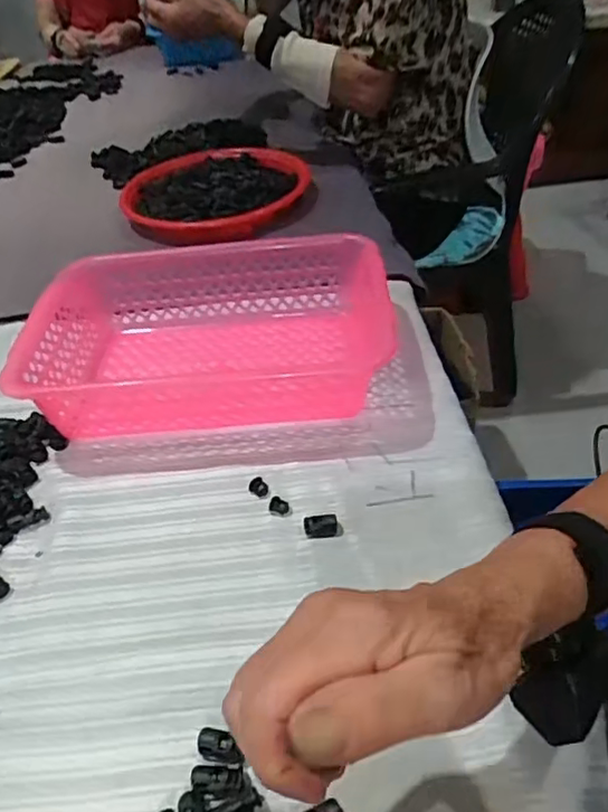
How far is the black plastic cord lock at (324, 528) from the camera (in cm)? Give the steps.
Edge pixels: (303, 526), (339, 526)
Physical size ≈ 2.5 cm
Size in pixels = 339 - 303 = 36 px
Focal length ≈ 650 px
Distance from the camera = focal length * physical size / size in pixels = 650 * 2.5 / 36 = 45.1 cm
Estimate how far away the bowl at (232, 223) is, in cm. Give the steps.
Edge pixels: (119, 205), (309, 185)
Physical size ≈ 22.7 cm
Size in pixels = sqrt((309 - 119)^2 + (205 - 185)^2) = 191 px
Distance from the camera = focal length * physical size / size in pixels = 650 * 22.7 / 191 = 77.3 cm
